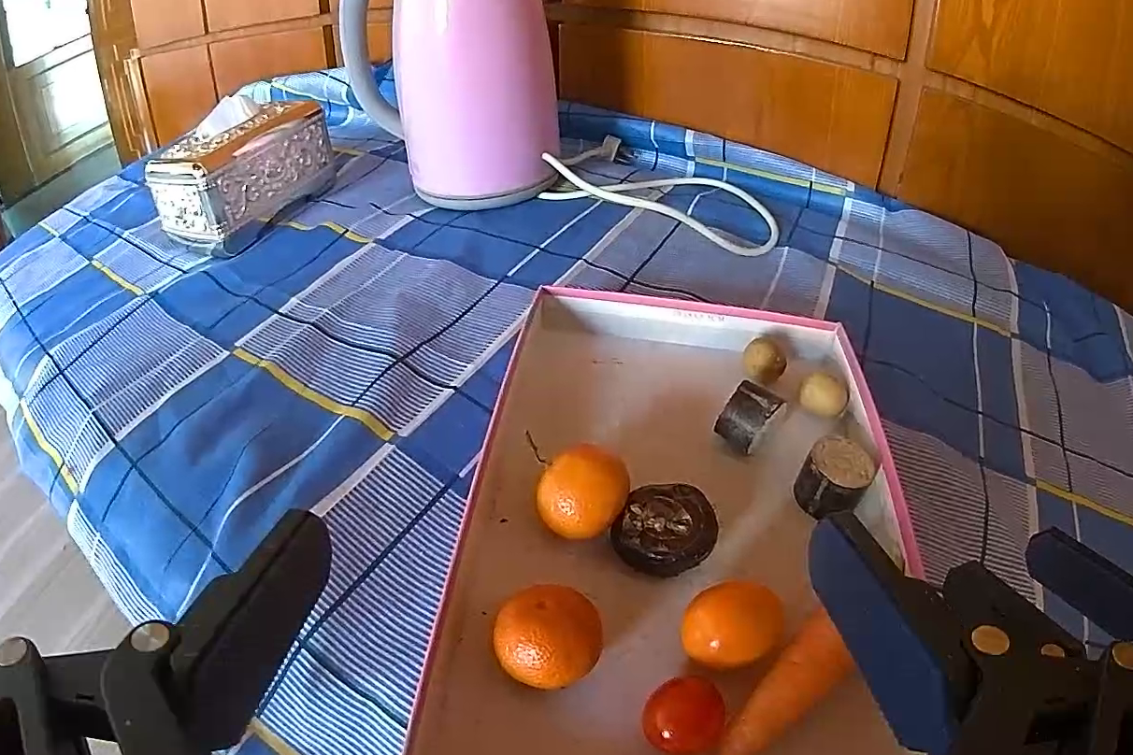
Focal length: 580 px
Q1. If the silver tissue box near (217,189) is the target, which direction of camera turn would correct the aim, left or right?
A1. left

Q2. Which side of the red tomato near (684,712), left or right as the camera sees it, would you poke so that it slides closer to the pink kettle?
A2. right

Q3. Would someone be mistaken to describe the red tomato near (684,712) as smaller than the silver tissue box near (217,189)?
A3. no

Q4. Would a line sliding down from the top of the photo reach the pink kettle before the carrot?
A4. yes

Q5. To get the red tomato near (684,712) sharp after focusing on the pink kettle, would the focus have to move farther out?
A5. no

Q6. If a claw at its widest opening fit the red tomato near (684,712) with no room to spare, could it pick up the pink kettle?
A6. no

